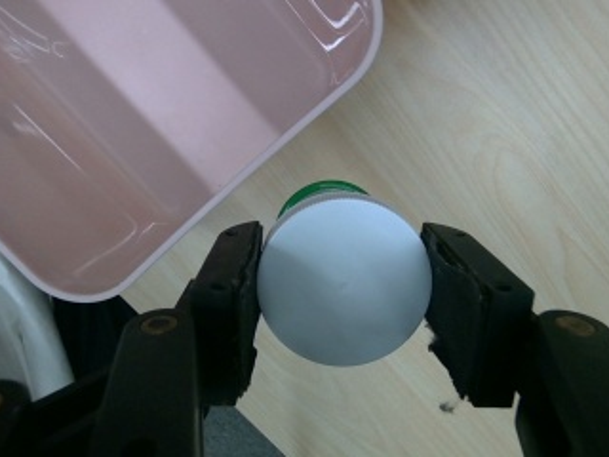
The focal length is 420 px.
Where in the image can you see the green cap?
(318,189)

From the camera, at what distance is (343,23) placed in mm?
251

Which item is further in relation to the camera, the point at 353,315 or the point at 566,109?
the point at 566,109

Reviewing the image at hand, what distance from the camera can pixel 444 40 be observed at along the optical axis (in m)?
0.26

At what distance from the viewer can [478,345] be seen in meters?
0.07

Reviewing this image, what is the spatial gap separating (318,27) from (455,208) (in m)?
0.14

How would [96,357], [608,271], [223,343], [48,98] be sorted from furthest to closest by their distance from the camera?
[96,357] → [608,271] → [48,98] → [223,343]

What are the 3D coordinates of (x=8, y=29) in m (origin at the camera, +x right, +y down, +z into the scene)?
(-0.179, -0.120, 0.248)

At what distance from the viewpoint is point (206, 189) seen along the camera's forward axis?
0.870 feet

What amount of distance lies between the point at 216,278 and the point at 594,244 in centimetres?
29.9

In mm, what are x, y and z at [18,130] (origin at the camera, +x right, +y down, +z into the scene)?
(-182, -62, 261)

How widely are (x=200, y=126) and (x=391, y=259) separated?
202 millimetres

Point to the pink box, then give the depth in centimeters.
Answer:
(92,122), 26.0 centimeters

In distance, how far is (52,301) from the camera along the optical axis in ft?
1.08

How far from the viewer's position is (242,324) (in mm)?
74

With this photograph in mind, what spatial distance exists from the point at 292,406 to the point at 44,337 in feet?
0.64

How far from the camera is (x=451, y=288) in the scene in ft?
0.27

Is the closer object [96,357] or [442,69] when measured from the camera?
[442,69]

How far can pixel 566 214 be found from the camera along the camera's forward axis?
10.96 inches
